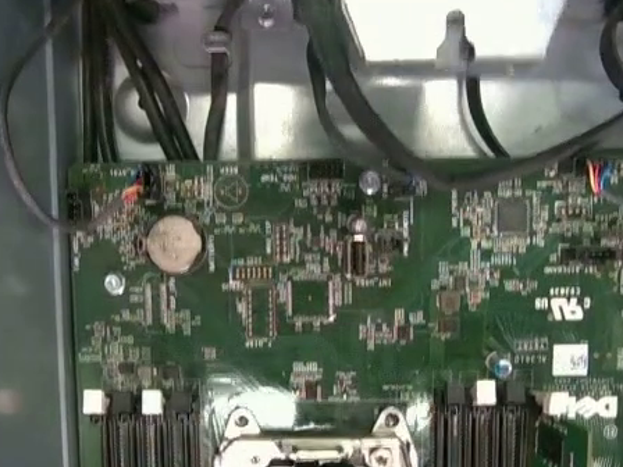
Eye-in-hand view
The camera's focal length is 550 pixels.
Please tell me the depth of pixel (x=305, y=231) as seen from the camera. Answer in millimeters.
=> about 203 mm
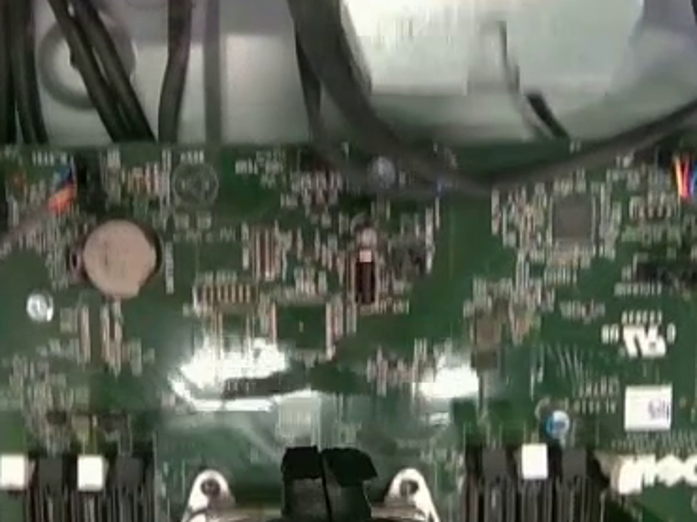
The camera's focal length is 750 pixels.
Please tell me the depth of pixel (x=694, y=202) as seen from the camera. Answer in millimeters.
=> about 210 mm
